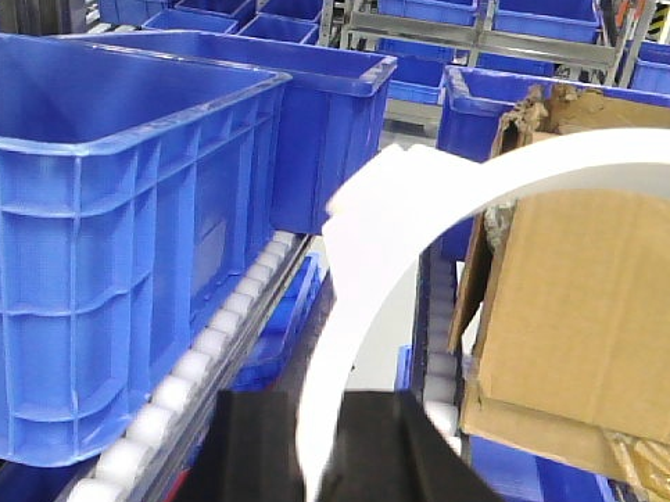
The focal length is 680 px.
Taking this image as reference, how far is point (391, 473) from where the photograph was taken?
0.305ft

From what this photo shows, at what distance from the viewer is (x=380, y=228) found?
121 mm

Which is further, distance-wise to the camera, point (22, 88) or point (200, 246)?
point (22, 88)

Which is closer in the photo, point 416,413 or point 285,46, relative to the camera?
point 416,413

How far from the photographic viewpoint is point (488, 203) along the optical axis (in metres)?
0.119

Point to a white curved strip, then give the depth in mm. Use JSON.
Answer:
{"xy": [454, 180], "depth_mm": 118}

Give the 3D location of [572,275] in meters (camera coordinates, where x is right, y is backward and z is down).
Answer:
(0.133, -0.394, 0.014)

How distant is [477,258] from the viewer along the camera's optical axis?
0.431 metres

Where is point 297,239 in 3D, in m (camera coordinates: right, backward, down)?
(-0.042, -0.767, -0.014)

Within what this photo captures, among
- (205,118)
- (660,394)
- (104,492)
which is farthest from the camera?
(205,118)

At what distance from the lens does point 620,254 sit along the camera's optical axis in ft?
1.261

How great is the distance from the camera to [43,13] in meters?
0.969

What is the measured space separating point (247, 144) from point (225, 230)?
0.242 feet

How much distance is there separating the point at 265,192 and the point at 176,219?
0.253 m

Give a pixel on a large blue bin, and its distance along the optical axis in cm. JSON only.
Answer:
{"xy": [53, 222], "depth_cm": 31.2}

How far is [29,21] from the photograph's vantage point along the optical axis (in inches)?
38.21

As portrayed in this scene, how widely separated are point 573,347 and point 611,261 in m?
0.055

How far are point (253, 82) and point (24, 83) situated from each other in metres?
0.239

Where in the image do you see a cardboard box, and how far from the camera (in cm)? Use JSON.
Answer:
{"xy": [620, 319], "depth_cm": 39.4}

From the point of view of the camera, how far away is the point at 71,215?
12.09 inches
